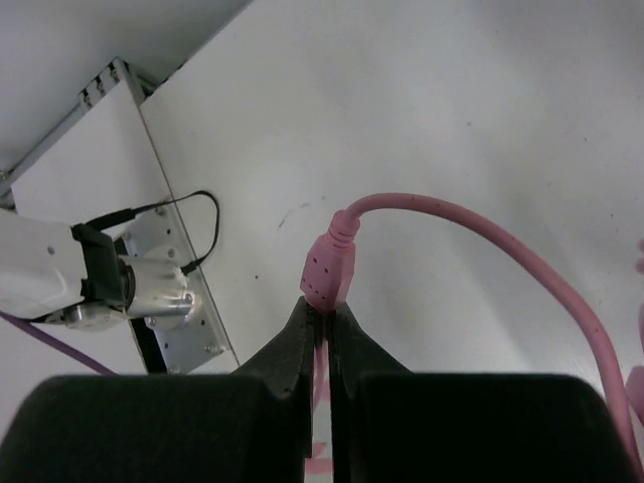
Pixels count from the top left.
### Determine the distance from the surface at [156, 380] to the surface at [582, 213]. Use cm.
35.1 centimetres

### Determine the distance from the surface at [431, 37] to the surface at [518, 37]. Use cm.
7.7 centimetres

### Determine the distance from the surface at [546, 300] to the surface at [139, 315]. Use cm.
37.5 centimetres

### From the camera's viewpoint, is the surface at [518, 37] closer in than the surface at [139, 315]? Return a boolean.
True

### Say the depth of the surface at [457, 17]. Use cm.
36.4 centimetres

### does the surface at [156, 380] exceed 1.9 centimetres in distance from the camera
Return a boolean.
True

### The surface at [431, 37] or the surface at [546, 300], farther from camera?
The surface at [431, 37]

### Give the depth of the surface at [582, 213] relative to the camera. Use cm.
30.9 centimetres

